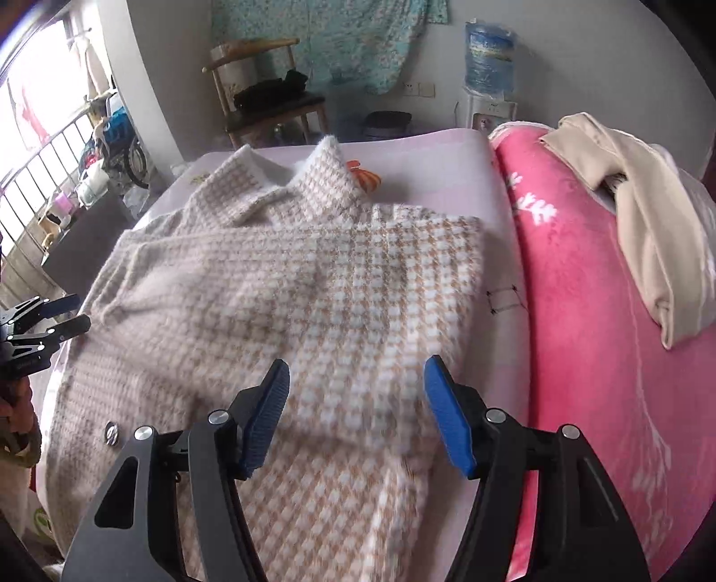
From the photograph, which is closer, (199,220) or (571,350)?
(571,350)

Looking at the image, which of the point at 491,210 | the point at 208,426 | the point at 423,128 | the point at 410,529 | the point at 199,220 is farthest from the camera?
the point at 423,128

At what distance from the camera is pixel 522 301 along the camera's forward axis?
0.183 meters

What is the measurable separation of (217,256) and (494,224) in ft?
0.833

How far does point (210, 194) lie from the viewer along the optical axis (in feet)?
1.008

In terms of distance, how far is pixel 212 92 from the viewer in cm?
110.1

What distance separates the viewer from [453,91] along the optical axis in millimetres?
1112

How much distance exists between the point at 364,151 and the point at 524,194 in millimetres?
239

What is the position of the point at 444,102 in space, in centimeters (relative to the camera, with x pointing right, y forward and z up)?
(49.1, 118.4, 106.3)

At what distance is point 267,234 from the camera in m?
0.234

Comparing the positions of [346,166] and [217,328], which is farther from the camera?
[346,166]

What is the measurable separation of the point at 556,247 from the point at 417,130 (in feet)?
4.874

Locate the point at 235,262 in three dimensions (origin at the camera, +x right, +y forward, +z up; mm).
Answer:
(-101, 217, 28)

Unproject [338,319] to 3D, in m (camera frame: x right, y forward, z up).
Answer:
(-0.011, 0.178, -0.015)

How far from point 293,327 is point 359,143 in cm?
34.9

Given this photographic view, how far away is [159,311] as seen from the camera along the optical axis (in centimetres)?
19.8

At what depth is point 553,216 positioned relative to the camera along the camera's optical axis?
0.206 meters

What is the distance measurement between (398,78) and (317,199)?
1.391 m

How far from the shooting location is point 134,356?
186mm

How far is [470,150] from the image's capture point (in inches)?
11.76

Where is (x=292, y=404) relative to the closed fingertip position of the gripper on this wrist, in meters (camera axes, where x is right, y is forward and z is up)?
(-0.038, 0.022, -0.027)

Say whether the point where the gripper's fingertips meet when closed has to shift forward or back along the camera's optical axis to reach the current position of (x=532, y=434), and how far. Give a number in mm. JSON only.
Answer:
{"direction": "back", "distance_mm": 62}

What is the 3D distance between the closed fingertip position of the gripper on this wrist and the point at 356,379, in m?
0.028

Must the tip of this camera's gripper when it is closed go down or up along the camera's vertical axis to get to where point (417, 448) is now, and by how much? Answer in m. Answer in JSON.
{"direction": "down", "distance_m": 0.041}

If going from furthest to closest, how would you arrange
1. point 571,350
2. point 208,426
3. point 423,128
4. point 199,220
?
point 423,128 > point 199,220 > point 571,350 > point 208,426

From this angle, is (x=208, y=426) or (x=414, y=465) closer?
(x=208, y=426)

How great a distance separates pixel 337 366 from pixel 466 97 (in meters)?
1.421
